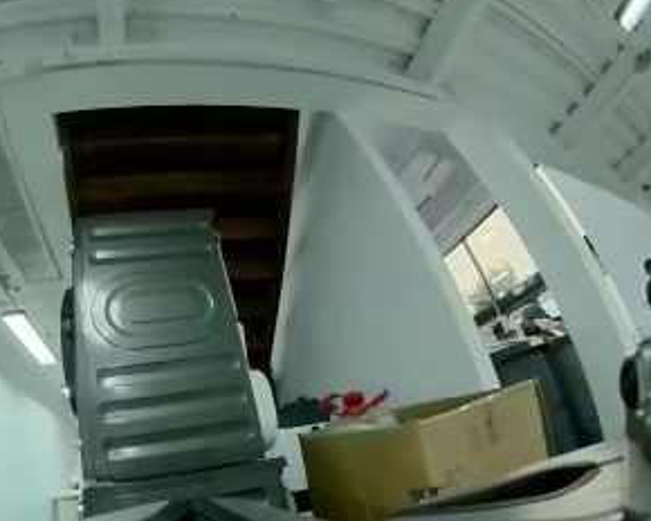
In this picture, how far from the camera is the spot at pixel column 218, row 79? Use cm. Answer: 141.1 cm
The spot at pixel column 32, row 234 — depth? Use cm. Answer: 169.2 cm
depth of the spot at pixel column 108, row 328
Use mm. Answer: 748 mm
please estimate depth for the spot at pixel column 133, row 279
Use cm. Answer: 86.5 cm
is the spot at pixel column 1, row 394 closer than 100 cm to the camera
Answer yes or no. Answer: No
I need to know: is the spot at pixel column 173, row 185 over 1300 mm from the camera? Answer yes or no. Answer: Yes
